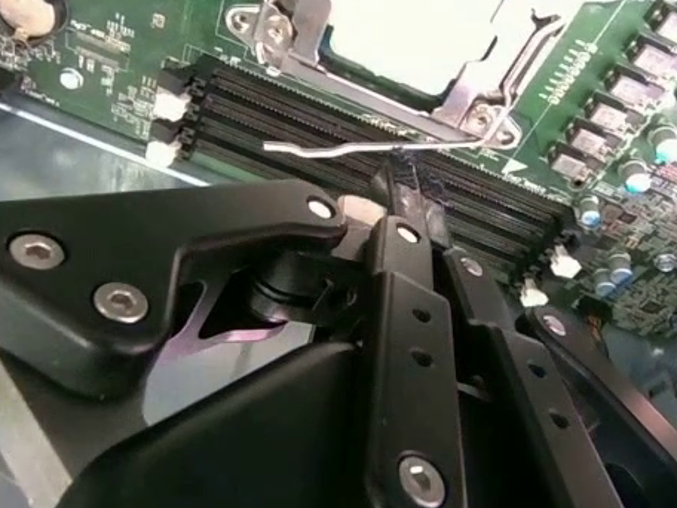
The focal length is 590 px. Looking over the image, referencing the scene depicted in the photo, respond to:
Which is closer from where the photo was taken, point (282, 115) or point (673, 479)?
point (673, 479)

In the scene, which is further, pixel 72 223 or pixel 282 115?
pixel 282 115

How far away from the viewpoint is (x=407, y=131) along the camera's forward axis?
20.1 centimetres

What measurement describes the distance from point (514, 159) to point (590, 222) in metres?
0.035

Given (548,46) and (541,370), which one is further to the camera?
(548,46)

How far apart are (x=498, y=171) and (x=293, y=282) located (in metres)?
0.122

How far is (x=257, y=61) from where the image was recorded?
19.1 centimetres

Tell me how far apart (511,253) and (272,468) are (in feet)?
0.582

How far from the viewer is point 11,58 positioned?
208 mm

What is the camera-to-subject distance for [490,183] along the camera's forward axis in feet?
0.679

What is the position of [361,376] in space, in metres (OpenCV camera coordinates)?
(0.003, 0.016, 0.080)

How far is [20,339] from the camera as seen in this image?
0.228 feet

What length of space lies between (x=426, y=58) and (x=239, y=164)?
3.26 inches

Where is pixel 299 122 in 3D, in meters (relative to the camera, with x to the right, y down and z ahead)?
(-0.014, -0.046, 0.203)

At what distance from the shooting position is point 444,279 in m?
0.119

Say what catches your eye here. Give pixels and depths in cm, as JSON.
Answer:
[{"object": "cpu", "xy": [411, 0], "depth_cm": 16.1}, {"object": "thin socket lever", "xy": [331, 150], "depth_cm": 20.6}]

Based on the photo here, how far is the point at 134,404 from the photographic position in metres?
0.074

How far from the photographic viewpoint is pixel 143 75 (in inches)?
8.01
